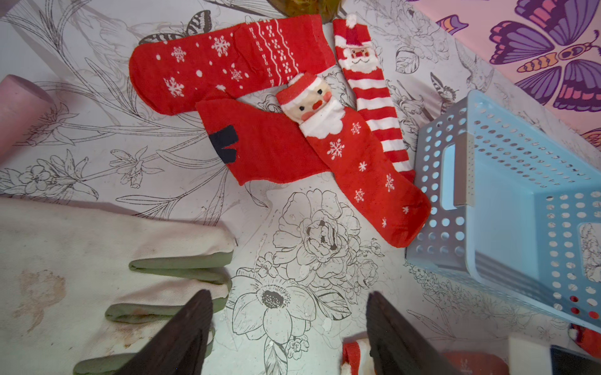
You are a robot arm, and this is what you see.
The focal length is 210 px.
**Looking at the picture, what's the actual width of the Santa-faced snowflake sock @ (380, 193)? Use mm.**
73 mm

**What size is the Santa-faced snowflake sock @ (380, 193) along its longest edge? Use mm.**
237 mm

